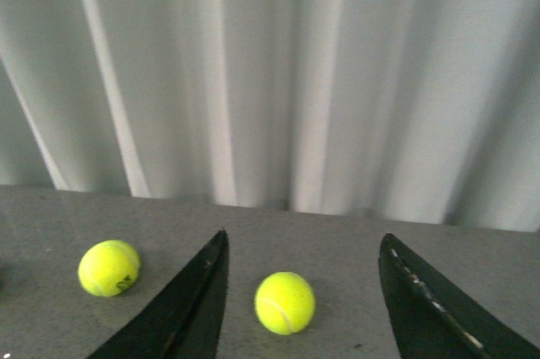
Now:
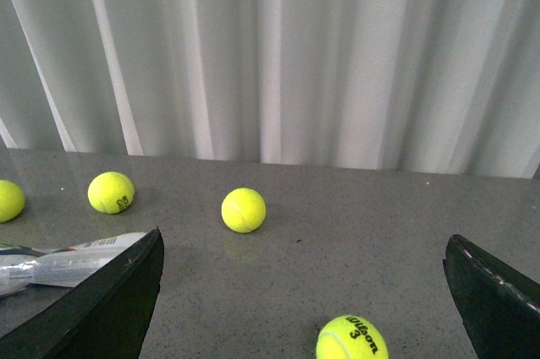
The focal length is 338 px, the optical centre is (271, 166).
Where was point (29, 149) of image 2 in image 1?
[12, 187]
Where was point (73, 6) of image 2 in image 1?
[60, 18]
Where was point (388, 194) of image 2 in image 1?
[461, 265]
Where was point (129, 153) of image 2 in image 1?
[134, 194]
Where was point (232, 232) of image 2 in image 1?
[268, 332]
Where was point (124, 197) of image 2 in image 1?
[127, 277]
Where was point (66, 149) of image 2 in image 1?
[57, 188]
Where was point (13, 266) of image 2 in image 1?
out of view
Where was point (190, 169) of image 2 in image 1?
[208, 220]
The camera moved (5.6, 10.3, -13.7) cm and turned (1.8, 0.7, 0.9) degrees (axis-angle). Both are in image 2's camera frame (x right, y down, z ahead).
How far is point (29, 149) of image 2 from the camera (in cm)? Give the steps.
Match in image 1: (12, 187)
Lens distortion: small
With the camera's turn undone = (12, 187) rotated by (-1.8, -0.7, -0.9) degrees = (5, 202)
Disparity in y = 202 − 149 = 53 px
Pixels from centre = 202 − 166 = 36 px
Depth = (focal length × move down − pixels from centre × move ahead) / disparity = (338 × 10.3 − 36 × (-13.7)) / 53 = (3481.4 − (-493.2)) / 53 = 3974.6 / 53 = 75.0 cm
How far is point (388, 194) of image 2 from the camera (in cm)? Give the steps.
Match in image 1: (461, 265)
Lens distortion: small
With the camera's turn undone = (461, 265) rotated by (-1.8, -0.7, -0.9) degrees = (459, 273)
Disparity in y = 273 − 194 = 79 px
Pixels from centre = 273 − 166 = 107 px
Depth = (focal length × move down − pixels from centre × move ahead) / disparity = (338 × 10.3 − 107 × (-13.7)) / 79 = (3481.4 − (-1465.9)) / 79 = 4947.3 / 79 = 62.6 cm
